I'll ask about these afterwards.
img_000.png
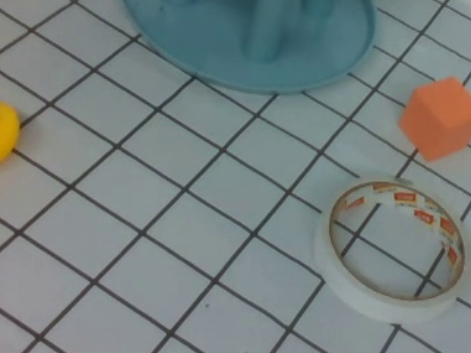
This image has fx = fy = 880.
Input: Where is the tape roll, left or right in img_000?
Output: right
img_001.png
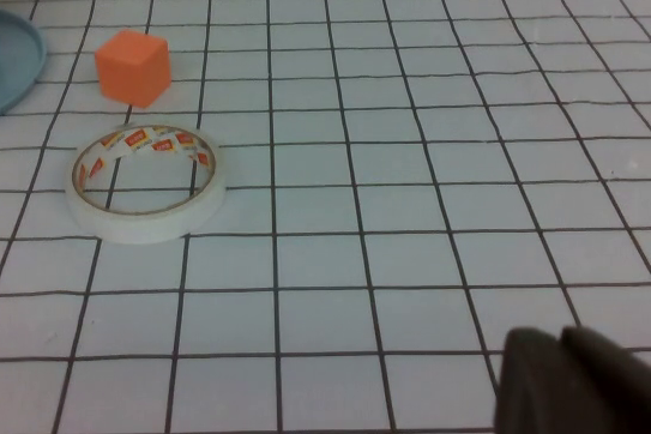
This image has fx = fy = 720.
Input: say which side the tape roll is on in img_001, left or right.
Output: left
